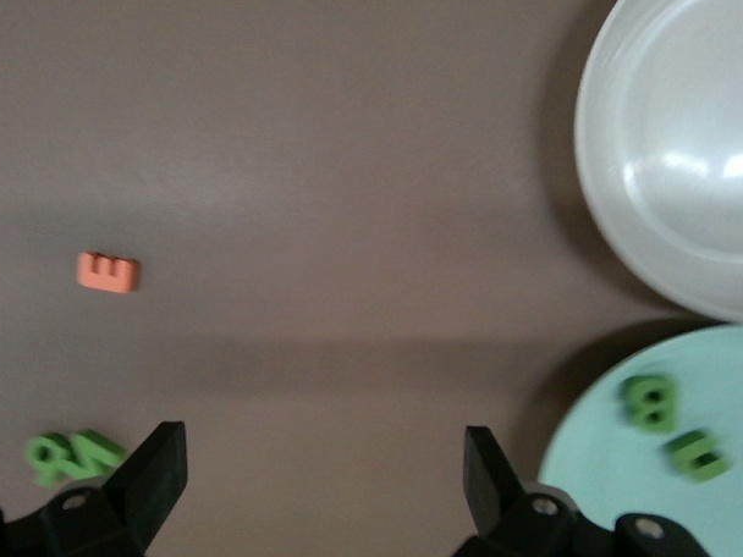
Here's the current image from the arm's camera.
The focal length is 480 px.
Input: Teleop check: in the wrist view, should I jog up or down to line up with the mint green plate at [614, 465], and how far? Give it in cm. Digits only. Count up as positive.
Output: -5.7
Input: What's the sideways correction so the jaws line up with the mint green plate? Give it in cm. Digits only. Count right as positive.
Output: +15.6
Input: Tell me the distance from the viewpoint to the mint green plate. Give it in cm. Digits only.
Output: 26.4
